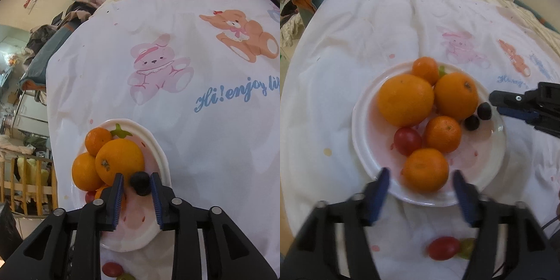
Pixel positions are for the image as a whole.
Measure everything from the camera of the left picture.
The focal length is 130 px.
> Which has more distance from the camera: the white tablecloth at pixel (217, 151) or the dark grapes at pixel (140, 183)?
dark grapes
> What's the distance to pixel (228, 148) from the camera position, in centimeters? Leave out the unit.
10.4
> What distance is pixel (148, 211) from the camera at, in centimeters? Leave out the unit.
15.0
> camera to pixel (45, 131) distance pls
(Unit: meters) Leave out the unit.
1.968
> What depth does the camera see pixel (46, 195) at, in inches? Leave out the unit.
57.6
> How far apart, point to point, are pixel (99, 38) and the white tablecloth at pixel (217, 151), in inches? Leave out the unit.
18.0
